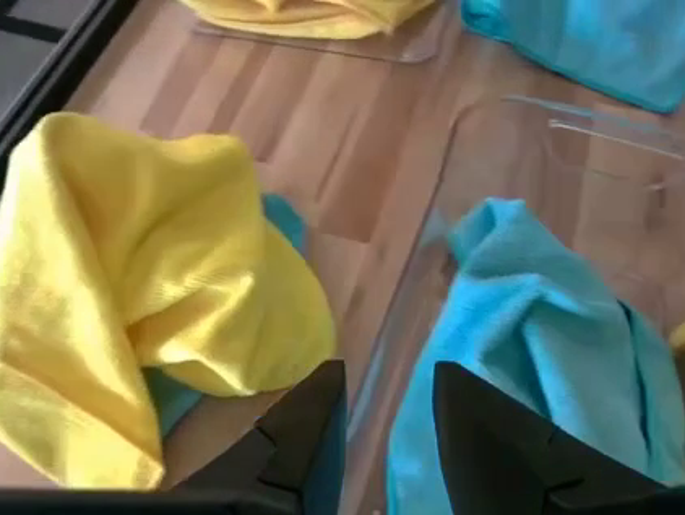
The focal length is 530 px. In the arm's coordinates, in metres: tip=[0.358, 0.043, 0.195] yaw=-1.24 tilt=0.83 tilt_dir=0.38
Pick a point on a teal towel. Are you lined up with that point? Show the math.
Teal towel: pixel (538, 351)
Where the gripper would land, going straight down: (390, 495)
Gap right in the image: about 0.075 m
Gap up in the image: about 0.062 m
Image right, in the arm's axes = (cos(yaw), sin(yaw)) = (cos(-1.24), sin(-1.24)) = (0.325, -0.946)
Image up, in the arm's axes = (-sin(yaw), cos(yaw)) = (0.946, 0.325)
Move = gap right * image right + gap up * image up = 0.075 * (0.325, -0.946) + 0.062 * (0.946, 0.325) = (0.083, -0.051) m
New position = tip + move = (0.358, 0.043) + (0.083, -0.051) = (0.441, -0.008) m
Length of the move = sqrt(0.083^2 + (-0.051)^2) = 0.097 m
Lined up (within 0.02 m)? 0.097 >= 0.02, so no
